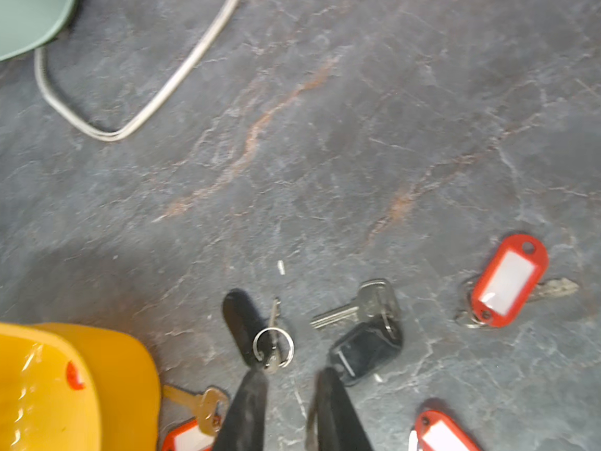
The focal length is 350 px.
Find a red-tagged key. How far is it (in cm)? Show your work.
Position in the image: (517, 266)
Edges: (482, 322), (535, 238)
Size in the image = √((535 − 482)² + (322 − 238)²) = 99 px
True size ≈ 5.1 cm
Depth = focal length × true size ÷ size in the image = 350 × 5.1 ÷ 99 = 18.0 cm
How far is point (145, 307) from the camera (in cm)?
26.6
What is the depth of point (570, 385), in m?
0.172
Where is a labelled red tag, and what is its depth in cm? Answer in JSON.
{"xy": [188, 435], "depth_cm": 23.2}
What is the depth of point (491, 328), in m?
0.187
